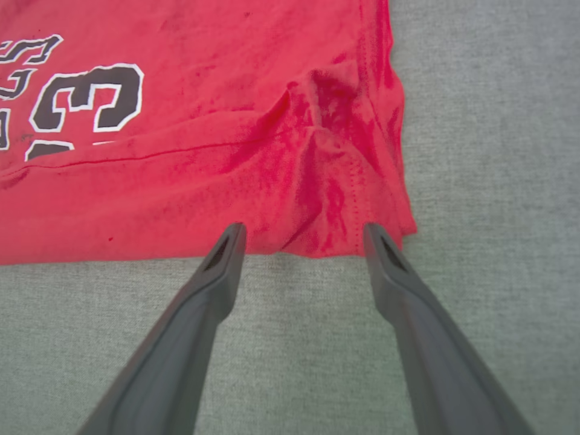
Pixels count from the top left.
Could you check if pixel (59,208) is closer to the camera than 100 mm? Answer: No.
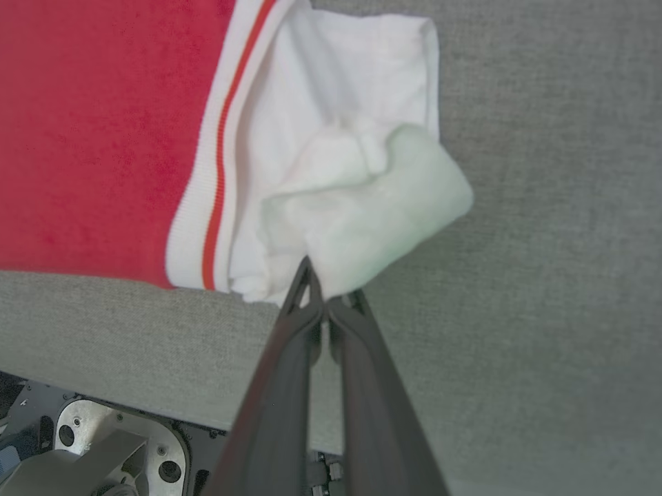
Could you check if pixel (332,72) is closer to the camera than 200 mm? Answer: Yes.
